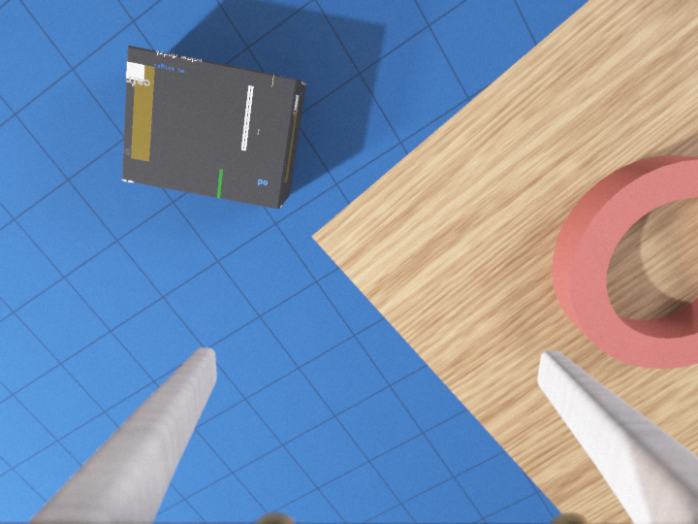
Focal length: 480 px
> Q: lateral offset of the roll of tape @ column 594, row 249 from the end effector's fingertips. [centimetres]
My estimate is 11.9cm right.
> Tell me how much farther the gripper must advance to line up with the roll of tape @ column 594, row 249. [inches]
Something like 5.0in.
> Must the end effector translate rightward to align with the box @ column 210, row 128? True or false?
false
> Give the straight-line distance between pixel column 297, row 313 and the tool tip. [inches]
About 6.6in straight-line.
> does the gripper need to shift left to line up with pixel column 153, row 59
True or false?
true
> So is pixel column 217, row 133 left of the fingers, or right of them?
For pixel column 217, row 133, it's left.
